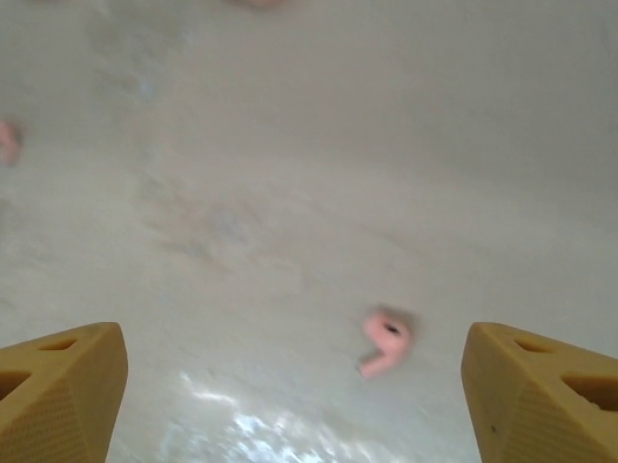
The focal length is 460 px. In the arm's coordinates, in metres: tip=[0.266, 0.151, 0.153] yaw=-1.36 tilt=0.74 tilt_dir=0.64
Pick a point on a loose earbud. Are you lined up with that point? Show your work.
Loose earbud: pixel (383, 340)
Going straight down, the gripper lands at: (400, 300)
Offset right in the picture: about -0.006 m
Offset up in the picture: about -0.017 m
Picture right, in the arm's axes = (cos(yaw), sin(yaw)) = (cos(-1.36), sin(-1.36)) = (0.209, -0.978)
Picture up, in the arm's axes = (-sin(yaw), cos(yaw)) = (0.978, 0.209)
Move = offset right * picture right + offset up * picture up = -0.006 * (0.209, -0.978) + (-0.017) * (0.978, 0.209) = (-0.018, 0.002) m
New position = tip + move = (0.266, 0.151) + (-0.018, 0.002) = (0.248, 0.153) m
Distance to move = sqrt((-0.018)^2 + 0.002^2) = 0.018 m
Lined up (within 0.02 m)? 0.018 < 0.02, so yes
